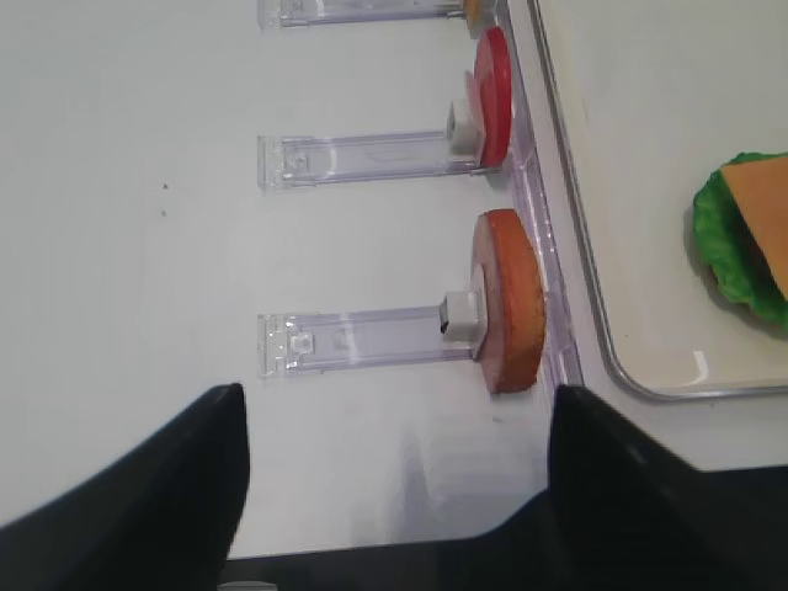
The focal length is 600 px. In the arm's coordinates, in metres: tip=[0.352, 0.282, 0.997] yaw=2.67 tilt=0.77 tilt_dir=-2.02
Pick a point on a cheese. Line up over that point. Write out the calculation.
Cheese: at (756, 184)
Spot straight below the gripper: (405, 480)
Offset right in the image ≈ 0.203 m
Offset up in the image ≈ 0.154 m
Image right, in the arm's axes = (cos(yaw), sin(yaw)) = (cos(2.67), sin(2.67)) = (-0.891, 0.454)
Image up, in the arm's axes = (-sin(yaw), cos(yaw)) = (-0.454, -0.891)
Move = offset right * image right + offset up * image up = 0.203 * (-0.891, 0.454) + 0.154 * (-0.454, -0.891) = (-0.251, -0.045) m
Target = tip + move = (0.352, 0.282) + (-0.251, -0.045) = (0.101, 0.237) m
Distance to move = sqrt((-0.251)^2 + (-0.045)^2) = 0.255 m
Lined up before moving (within 0.02 m)? 0.255 >= 0.02, so no
